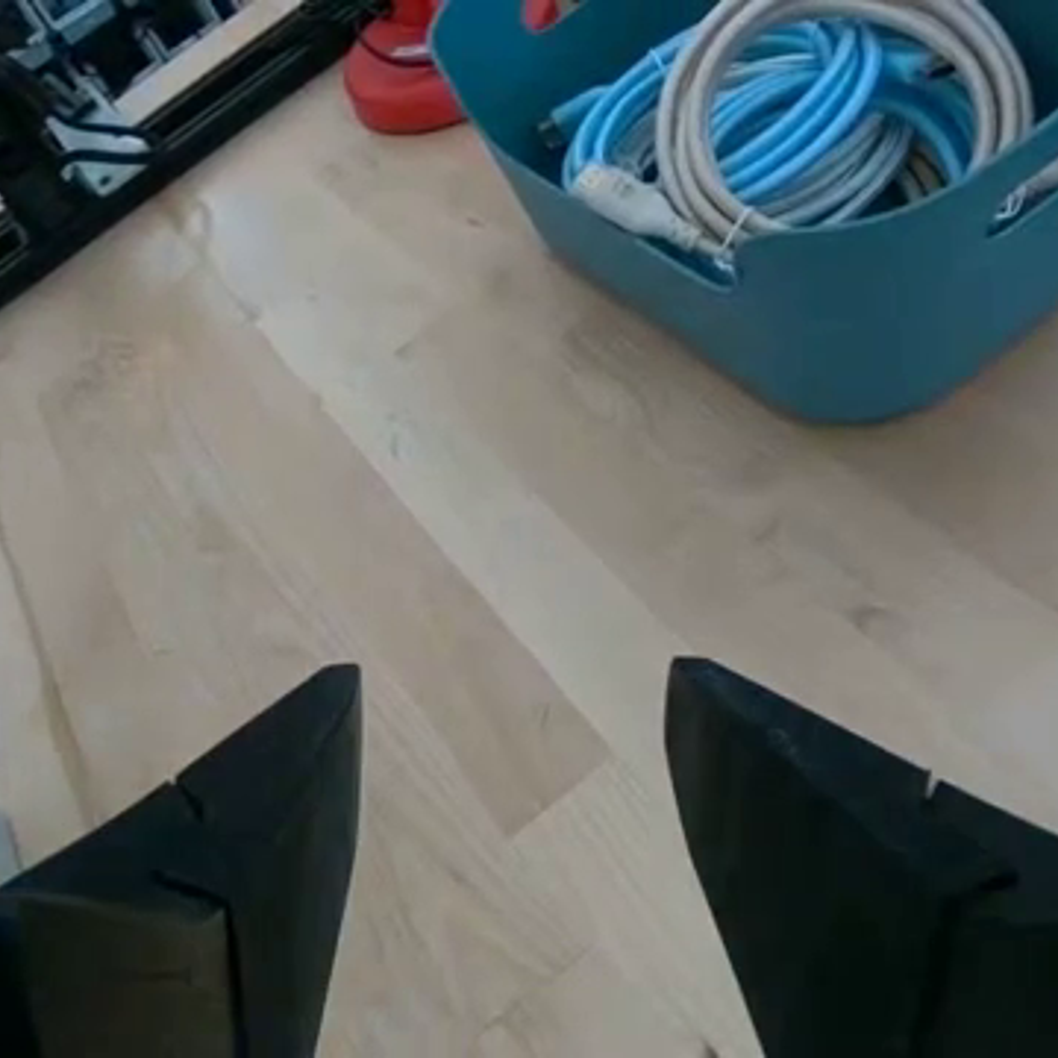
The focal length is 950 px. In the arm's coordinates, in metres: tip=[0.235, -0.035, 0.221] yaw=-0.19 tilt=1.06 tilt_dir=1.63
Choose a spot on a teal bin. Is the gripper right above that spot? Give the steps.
Teal bin: pixel (868, 310)
Going straight down, the gripper lands at: (770, 1029)
Gap right in the picture ≈ 0.082 m
Gap up in the picture ≈ 0.188 m
Picture right, in the arm's axes = (cos(yaw), sin(yaw)) = (cos(-0.19), sin(-0.19)) = (0.982, -0.189)
Picture up, in the arm's axes = (-sin(yaw), cos(yaw)) = (0.189, 0.982)
Move = gap right × picture right + gap up × picture up = 0.082 × (0.982, -0.189) + 0.188 × (0.189, 0.982) = (0.116, 0.169) m
Target = tip + move = (0.235, -0.035) + (0.116, 0.169) = (0.351, 0.134) m
Distance to move = √(0.116² + 0.169²) = 0.205 m
Lined up (within 0.02 m)? 0.205 ≥ 0.02, so no
